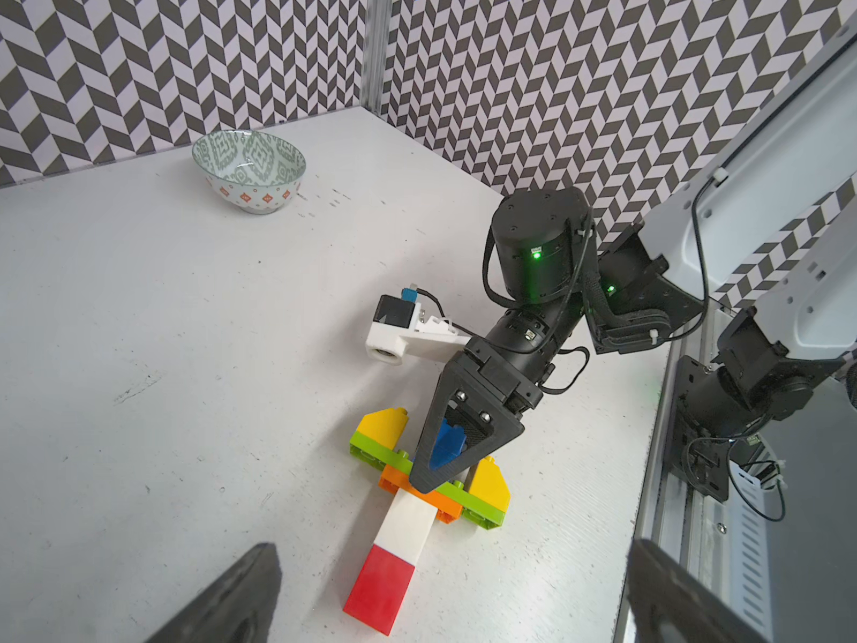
> I'd like the distance from the camera to the blue prong.
A) 16.3 inches B) 9.7 inches
B
> Which direction, left or right, aligns the end effector with the blue prong?
A) right B) left
A
